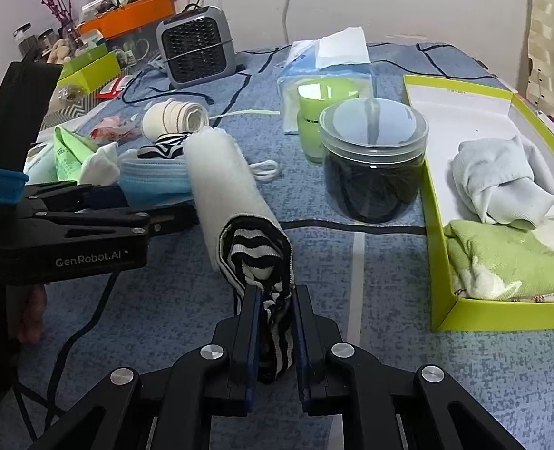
Input: Give the depth of the spot at (451, 191) relative to the camera. Use millimetres.
Output: The spot at (451, 191) sits 187 mm from the camera.
Input: Compute the depth of the spot at (412, 124) in camera coordinates. Use millimetres.
Output: Relative to the camera, the spot at (412, 124) sits at a depth of 154 mm.
Input: The spot at (253, 444) and the spot at (100, 313): which one is nearer to the camera?
Output: Comparing the spot at (253, 444) with the spot at (100, 313), the nearer to the camera is the spot at (253, 444).
